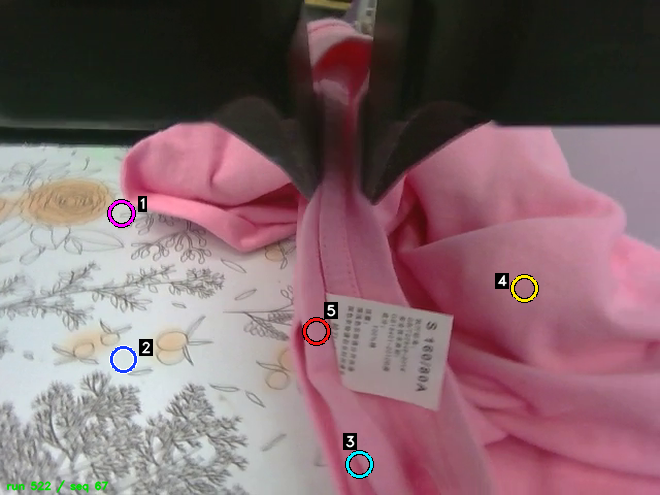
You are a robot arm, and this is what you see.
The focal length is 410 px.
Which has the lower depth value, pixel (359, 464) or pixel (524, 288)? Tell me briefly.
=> Pixel (359, 464) is the nearer one.
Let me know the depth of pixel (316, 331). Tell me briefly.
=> 127 mm.
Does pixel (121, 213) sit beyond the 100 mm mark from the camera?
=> Yep.
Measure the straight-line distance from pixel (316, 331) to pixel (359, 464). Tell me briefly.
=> It comes to 42 mm.
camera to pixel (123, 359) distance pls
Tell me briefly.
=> Roughly 148 mm.
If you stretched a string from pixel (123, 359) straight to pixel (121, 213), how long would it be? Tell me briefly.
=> Looks like 87 mm.
